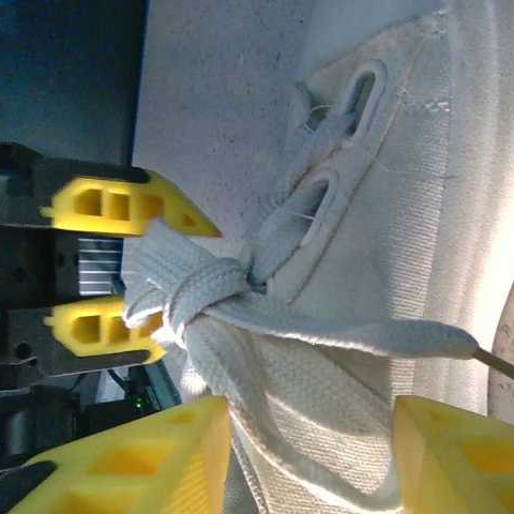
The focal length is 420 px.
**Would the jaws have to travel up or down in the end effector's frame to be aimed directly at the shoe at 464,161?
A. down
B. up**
B

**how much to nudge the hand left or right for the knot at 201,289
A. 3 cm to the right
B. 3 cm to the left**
B

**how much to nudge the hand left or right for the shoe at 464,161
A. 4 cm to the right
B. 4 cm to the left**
A

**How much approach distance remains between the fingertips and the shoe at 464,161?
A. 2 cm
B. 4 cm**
B

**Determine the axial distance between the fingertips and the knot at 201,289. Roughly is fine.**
3 cm

